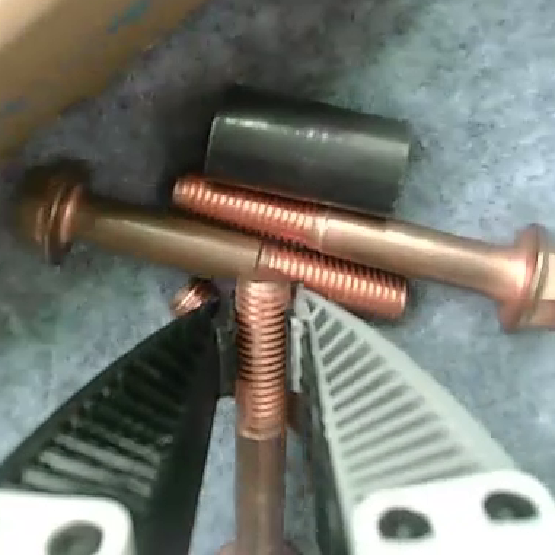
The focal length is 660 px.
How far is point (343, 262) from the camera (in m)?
0.12
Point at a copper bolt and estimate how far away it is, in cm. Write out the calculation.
Position in the image: (58, 213)
Edges: (19, 208), (369, 268)
Apparent size = √((369 − 19)² + (268 − 208)²) = 355 px
Physical size ≈ 6.6 cm
Distance = focal length × physical size / apparent size = 660 × 6.6 / 355 = 12.3 cm
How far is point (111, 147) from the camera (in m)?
0.13
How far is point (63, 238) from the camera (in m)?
0.12
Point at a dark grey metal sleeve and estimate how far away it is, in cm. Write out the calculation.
Position in the image: (325, 153)
Edges: (212, 130), (405, 170)
Apparent size = √((405 − 212)² + (170 − 130)²) = 197 px
Physical size ≈ 3.3 cm
Distance = focal length × physical size / apparent size = 660 × 3.3 / 197 = 11.1 cm
